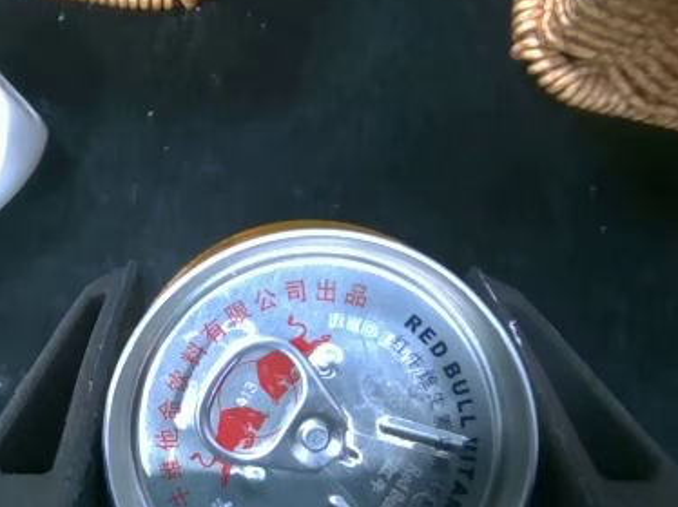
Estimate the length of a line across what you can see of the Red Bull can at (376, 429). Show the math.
True size ≈ 6.6 cm
Endpoints: (104, 429), (535, 429)
Size in pixels = 535 - 104 = 431 px
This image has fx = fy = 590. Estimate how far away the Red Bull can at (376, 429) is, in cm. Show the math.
Distance from the camera = focal length · true size / size in pixels = 590 · 6.6 / 431 = 9.0 cm
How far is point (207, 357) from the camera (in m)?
0.09
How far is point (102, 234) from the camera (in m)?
0.17
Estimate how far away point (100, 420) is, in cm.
9.5
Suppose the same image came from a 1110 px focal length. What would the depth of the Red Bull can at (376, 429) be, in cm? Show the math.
Distance from the camera = focal length · true size / size in pixels = 1110 · 6.6 / 431 = 17.0 cm
